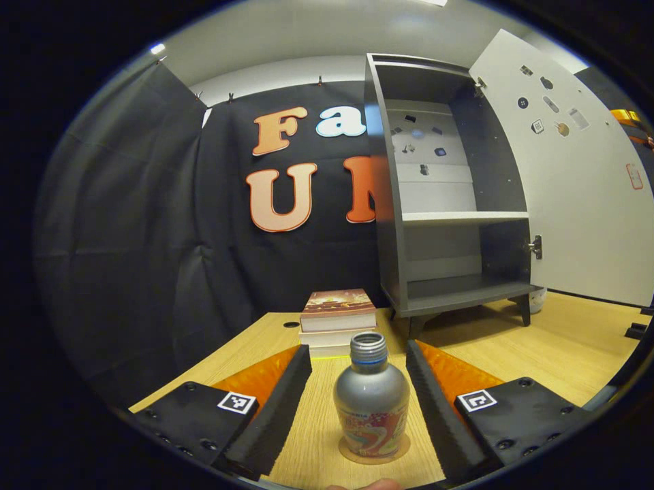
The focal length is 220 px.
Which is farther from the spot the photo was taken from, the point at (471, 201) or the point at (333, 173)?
point at (333, 173)
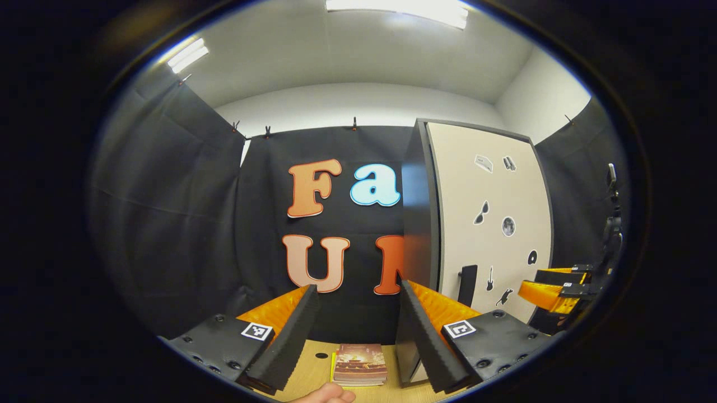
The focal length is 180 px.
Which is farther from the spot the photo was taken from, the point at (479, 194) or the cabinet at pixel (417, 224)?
cabinet at pixel (417, 224)
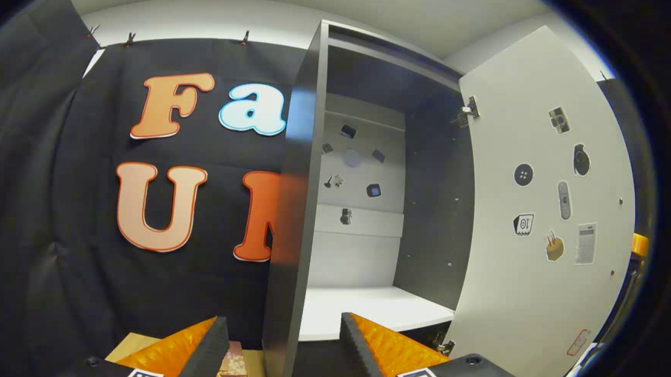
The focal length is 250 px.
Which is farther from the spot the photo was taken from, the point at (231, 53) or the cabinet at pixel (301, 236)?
point at (231, 53)
